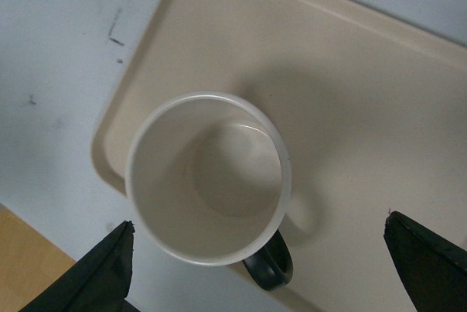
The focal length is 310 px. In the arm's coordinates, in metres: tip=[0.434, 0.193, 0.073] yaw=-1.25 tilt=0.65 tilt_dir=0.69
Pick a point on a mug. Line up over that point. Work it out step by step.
Mug: at (206, 189)
Spot straight below the gripper: (278, 197)
Offset right in the picture ≈ -0.059 m
Offset up in the picture ≈ 0.004 m
Picture right, in the arm's axes = (cos(yaw), sin(yaw)) = (cos(-1.25), sin(-1.25)) = (0.315, -0.949)
Picture up, in the arm's axes = (-sin(yaw), cos(yaw)) = (0.949, 0.315)
Move = offset right × picture right + offset up × picture up = -0.059 × (0.315, -0.949) + 0.004 × (0.949, 0.315) = (-0.015, 0.057) m
New position = tip + move = (0.434, 0.193) + (-0.015, 0.057) = (0.419, 0.250) m
Distance to move = √((-0.015)² + 0.057²) = 0.059 m
Already lined up (within 0.02 m)? 0.059 ≥ 0.02, so no
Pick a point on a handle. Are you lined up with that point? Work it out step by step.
Handle: at (269, 262)
Spot straight below the gripper: (278, 197)
Offset right in the picture ≈ -0.001 m
Offset up in the picture ≈ -0.035 m
Picture right, in the arm's axes = (cos(yaw), sin(yaw)) = (cos(-1.25), sin(-1.25)) = (0.315, -0.949)
Picture up, in the arm's axes = (-sin(yaw), cos(yaw)) = (0.949, 0.315)
Move = offset right × picture right + offset up × picture up = -0.001 × (0.315, -0.949) + (-0.035) × (0.949, 0.315) = (-0.034, -0.010) m
New position = tip + move = (0.434, 0.193) + (-0.034, -0.010) = (0.400, 0.183) m
Distance to move = √((-0.034)² + (-0.010)²) = 0.035 m
Lined up (within 0.02 m)? 0.035 ≥ 0.02, so no
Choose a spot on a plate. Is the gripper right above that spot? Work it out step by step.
Plate: at (345, 96)
Spot straight below the gripper: (278, 197)
Offset right in the picture ≈ 0.050 m
Offset up in the picture ≈ 0.076 m
Picture right, in the arm's axes = (cos(yaw), sin(yaw)) = (cos(-1.25), sin(-1.25)) = (0.315, -0.949)
Picture up, in the arm's axes = (-sin(yaw), cos(yaw)) = (0.949, 0.315)
Move = offset right × picture right + offset up × picture up = 0.050 × (0.315, -0.949) + 0.076 × (0.949, 0.315) = (0.088, -0.024) m
New position = tip + move = (0.434, 0.193) + (0.088, -0.024) = (0.522, 0.169) m
Distance to move = √(0.088² + (-0.024)²) = 0.091 m
Lined up (within 0.02 m)? 0.091 ≥ 0.02, so no
